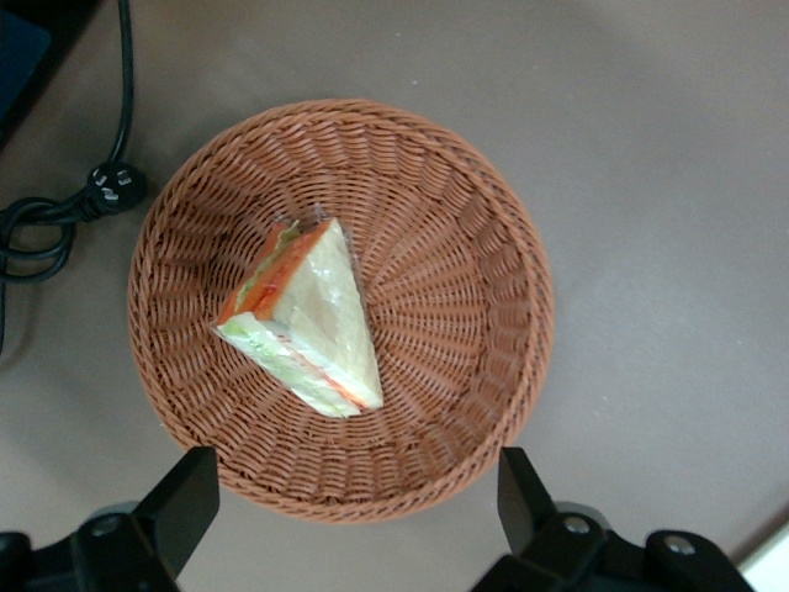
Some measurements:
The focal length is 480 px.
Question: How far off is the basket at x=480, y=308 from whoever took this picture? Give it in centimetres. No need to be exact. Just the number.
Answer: 36

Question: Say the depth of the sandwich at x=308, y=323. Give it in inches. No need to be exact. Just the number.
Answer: 11

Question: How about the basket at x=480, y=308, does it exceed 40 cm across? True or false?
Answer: False.

